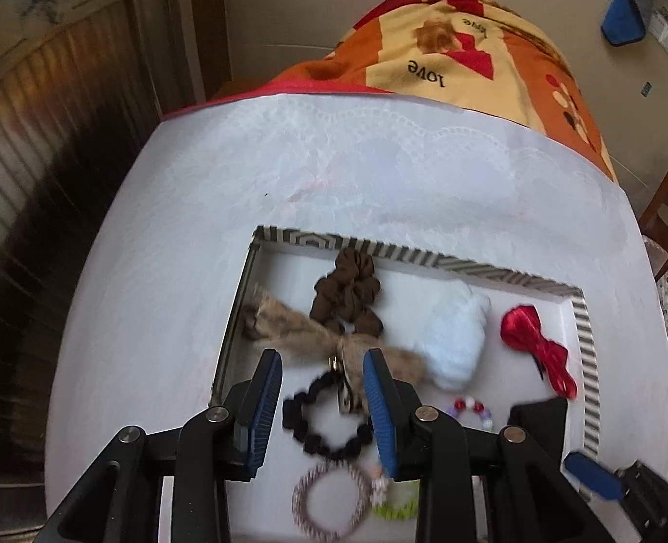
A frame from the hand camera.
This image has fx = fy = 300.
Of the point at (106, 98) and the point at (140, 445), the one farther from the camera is the point at (106, 98).
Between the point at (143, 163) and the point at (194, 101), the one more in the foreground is the point at (143, 163).
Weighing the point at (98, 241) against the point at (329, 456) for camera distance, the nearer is the point at (329, 456).
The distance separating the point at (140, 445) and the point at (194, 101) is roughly 656 millimeters.
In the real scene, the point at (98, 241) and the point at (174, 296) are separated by 116 millimeters, point to point.
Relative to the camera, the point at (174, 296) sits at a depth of 218 millimeters.
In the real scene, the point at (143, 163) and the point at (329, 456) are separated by 342 millimeters, point to point.
